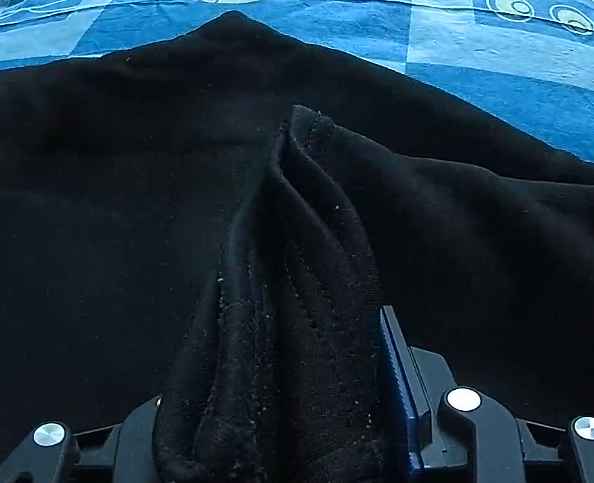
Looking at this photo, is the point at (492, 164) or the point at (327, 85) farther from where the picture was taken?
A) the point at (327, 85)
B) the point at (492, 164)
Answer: A)
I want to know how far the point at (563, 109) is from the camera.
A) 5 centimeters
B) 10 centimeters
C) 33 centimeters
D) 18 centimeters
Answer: D)
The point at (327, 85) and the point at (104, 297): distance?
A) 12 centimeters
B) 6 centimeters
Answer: A)
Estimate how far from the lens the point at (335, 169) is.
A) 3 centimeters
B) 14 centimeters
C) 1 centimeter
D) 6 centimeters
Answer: B)
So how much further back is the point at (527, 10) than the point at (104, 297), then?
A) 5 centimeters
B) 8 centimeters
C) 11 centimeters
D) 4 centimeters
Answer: B)
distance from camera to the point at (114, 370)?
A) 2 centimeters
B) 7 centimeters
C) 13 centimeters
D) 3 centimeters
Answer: C)
